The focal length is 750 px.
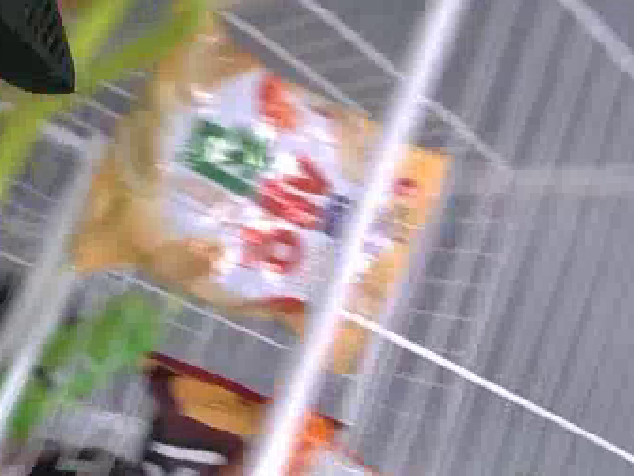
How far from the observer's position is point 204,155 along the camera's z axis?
450mm

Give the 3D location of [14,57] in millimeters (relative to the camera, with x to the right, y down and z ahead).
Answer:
(-56, -33, 143)

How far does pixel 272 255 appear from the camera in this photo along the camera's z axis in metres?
0.484

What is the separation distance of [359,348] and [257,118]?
7.48 inches

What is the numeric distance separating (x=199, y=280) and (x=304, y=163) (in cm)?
10.1

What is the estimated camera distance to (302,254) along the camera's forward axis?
49.3 cm

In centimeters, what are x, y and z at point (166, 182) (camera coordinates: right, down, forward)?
(-8.6, -3.2, 44.1)

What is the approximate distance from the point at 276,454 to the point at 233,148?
0.260 metres

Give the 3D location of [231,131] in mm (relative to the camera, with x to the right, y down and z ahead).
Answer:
(-51, -64, 458)

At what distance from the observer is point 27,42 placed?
0.137 meters

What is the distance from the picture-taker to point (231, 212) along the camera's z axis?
464 millimetres

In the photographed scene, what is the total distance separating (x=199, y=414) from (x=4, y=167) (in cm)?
19.4

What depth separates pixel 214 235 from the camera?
461mm

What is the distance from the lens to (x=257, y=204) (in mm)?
473

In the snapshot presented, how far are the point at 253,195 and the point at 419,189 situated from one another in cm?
15.1

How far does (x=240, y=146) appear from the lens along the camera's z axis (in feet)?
1.517

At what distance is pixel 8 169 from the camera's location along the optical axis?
1.156 ft
